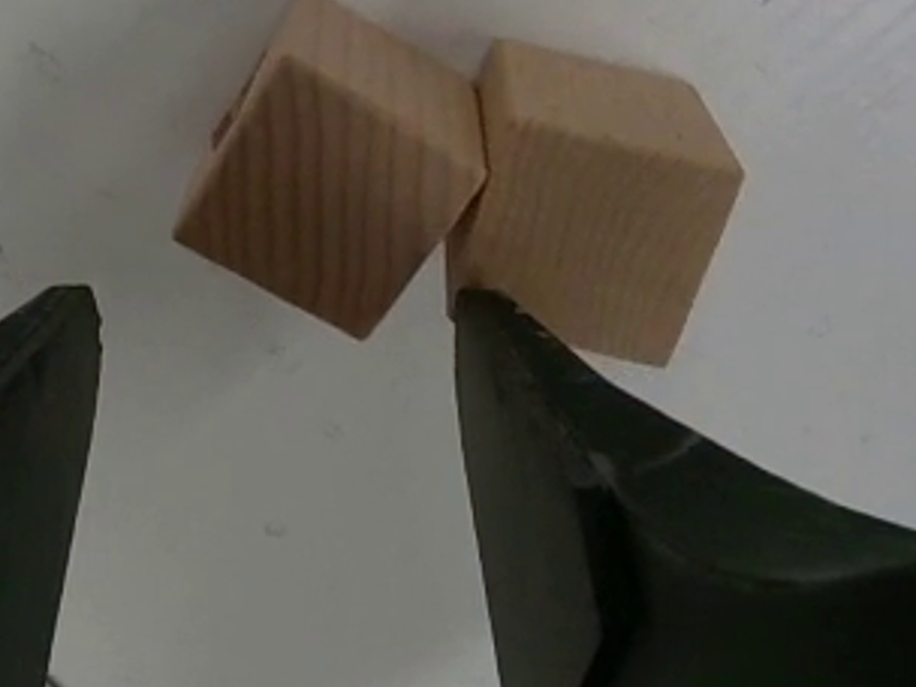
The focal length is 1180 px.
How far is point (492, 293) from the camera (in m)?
0.14
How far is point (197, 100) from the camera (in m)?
0.17
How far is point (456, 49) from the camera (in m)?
0.17
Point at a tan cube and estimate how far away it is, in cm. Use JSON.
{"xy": [616, 176], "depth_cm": 14.0}
